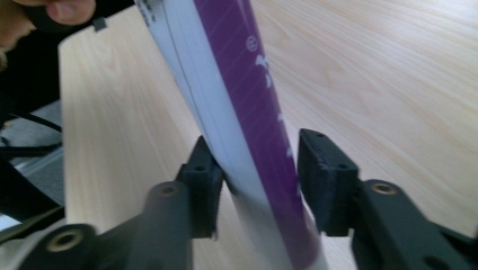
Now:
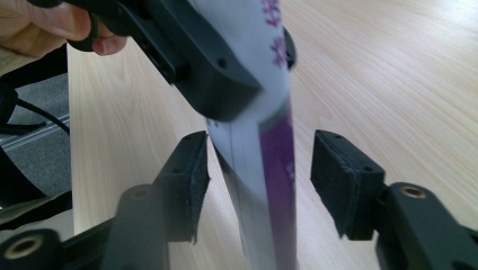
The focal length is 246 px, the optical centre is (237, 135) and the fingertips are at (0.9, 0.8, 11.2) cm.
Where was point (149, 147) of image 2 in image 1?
[147, 141]
